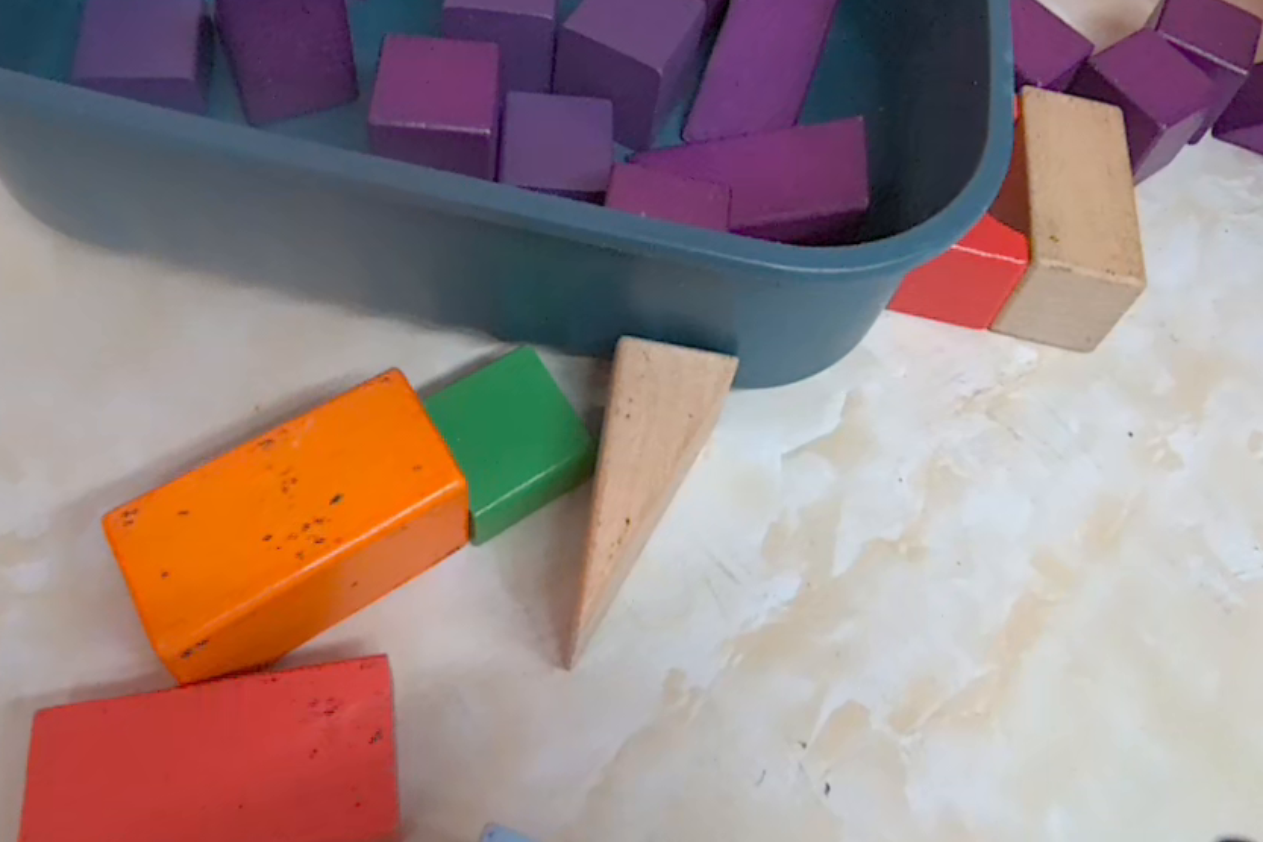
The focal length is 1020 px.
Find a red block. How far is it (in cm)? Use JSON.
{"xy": [234, 774], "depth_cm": 17.5}
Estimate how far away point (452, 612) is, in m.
0.209
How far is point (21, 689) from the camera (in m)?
0.191
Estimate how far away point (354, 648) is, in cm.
20.3
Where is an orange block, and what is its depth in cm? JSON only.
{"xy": [294, 528], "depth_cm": 18.6}
